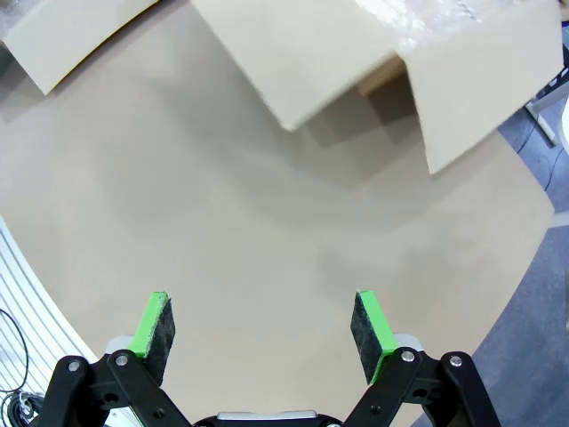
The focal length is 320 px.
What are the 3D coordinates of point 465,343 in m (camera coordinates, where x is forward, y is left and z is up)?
(0.347, -0.232, -0.160)

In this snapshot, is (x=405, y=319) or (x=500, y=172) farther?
(x=500, y=172)

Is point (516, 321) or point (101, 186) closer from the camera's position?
point (101, 186)

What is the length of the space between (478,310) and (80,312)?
0.505 meters

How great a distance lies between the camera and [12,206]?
34.2cm

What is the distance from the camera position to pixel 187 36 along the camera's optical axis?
14.67 inches

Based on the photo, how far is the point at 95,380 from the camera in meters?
0.081

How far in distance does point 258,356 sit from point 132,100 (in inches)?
13.64

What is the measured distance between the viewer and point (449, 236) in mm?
363

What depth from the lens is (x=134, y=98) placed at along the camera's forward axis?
1.175 feet

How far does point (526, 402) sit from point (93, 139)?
2.048m

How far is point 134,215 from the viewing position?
1.142 ft

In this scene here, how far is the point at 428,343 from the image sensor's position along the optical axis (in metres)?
0.345

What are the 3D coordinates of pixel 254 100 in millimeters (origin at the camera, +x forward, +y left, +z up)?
(372, 37, 145)

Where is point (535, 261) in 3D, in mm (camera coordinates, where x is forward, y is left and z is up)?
(1257, -1257, -214)

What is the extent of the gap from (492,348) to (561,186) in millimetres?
1007

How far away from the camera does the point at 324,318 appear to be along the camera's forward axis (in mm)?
344

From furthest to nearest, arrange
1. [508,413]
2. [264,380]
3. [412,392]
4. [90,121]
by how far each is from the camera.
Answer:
[508,413]
[90,121]
[264,380]
[412,392]

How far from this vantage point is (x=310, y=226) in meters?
0.356

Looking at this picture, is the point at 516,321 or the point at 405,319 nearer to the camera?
the point at 405,319

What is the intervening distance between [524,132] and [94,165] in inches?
74.68

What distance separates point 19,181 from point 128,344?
42.2 centimetres

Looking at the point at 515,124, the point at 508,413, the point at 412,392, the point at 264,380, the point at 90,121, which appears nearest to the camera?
the point at 412,392
